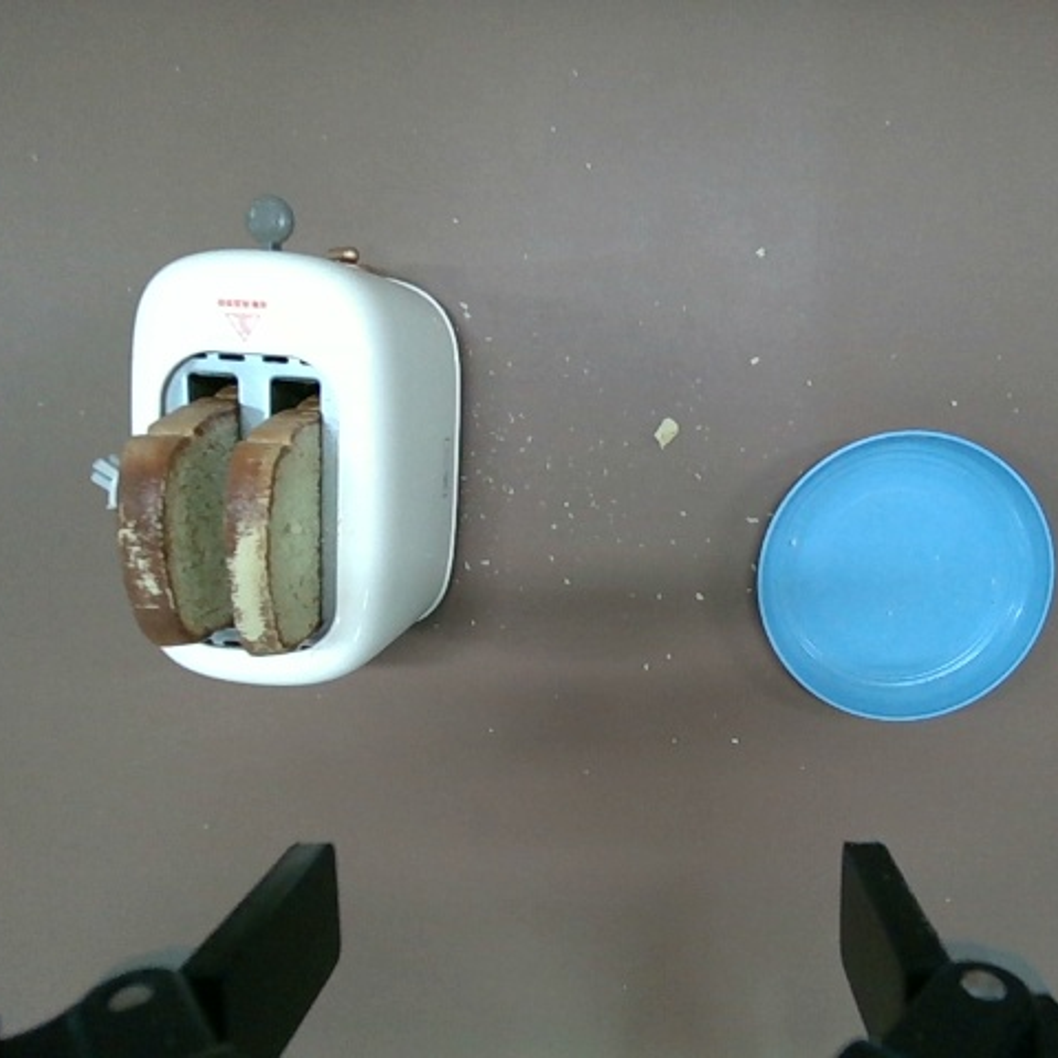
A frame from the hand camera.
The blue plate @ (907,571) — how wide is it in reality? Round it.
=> about 20 centimetres
